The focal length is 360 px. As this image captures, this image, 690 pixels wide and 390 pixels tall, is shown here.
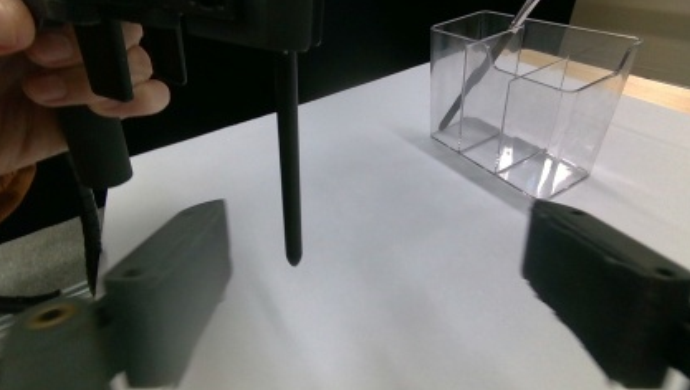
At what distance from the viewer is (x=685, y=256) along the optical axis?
20.8 centimetres

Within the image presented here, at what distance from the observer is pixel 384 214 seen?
272 millimetres

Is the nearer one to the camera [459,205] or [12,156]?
[12,156]

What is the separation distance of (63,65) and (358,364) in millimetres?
186

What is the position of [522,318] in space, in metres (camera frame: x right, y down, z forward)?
(0.096, 0.067, 0.193)

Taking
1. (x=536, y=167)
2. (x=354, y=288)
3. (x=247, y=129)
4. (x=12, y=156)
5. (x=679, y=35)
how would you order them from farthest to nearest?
(x=679, y=35)
(x=247, y=129)
(x=536, y=167)
(x=354, y=288)
(x=12, y=156)

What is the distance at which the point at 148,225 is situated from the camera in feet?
0.99

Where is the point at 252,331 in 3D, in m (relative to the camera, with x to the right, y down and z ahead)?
(-0.054, 0.080, 0.210)

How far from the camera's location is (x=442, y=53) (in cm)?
28.1

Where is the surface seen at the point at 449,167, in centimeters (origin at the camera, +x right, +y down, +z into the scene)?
(8.9, -2.3, 30.5)

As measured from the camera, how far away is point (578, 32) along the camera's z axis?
24.2 cm

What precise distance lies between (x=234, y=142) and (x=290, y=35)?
312 millimetres

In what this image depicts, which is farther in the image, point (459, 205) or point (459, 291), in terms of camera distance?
point (459, 205)

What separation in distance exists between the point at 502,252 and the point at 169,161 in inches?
13.18

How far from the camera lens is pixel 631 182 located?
0.26m

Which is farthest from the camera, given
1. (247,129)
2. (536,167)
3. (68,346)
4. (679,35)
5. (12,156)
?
(679,35)

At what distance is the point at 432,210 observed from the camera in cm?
26.8

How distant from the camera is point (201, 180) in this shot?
34.3 cm

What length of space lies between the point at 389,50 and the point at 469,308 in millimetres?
692

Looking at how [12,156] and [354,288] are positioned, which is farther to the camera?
[354,288]

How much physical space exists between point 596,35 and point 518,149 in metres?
0.09

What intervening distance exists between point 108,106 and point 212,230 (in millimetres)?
115

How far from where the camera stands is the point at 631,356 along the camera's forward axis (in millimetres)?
63
